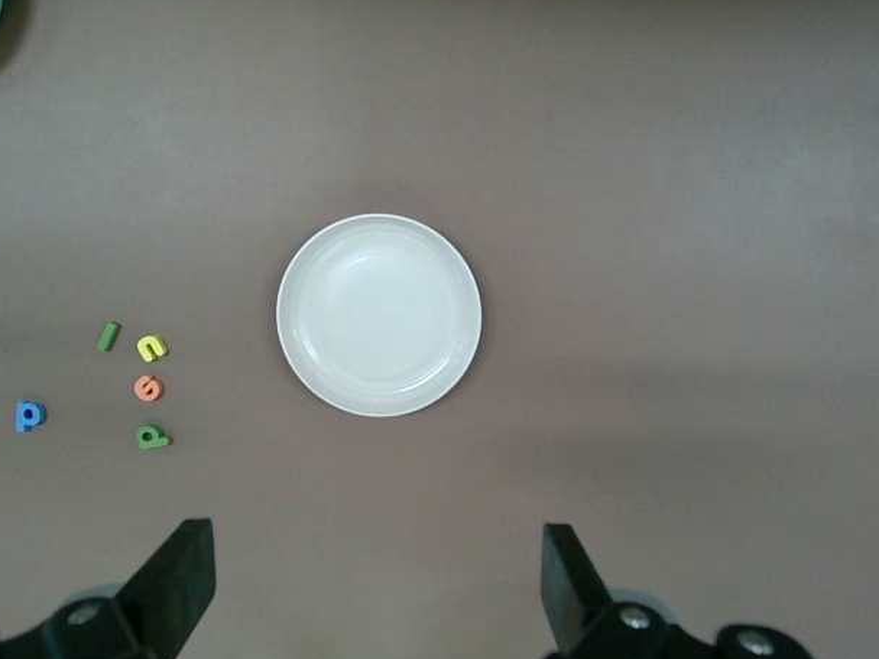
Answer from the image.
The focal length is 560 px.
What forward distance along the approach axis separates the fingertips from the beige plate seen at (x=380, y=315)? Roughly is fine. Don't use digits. Forty centimetres.
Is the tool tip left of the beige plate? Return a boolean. False
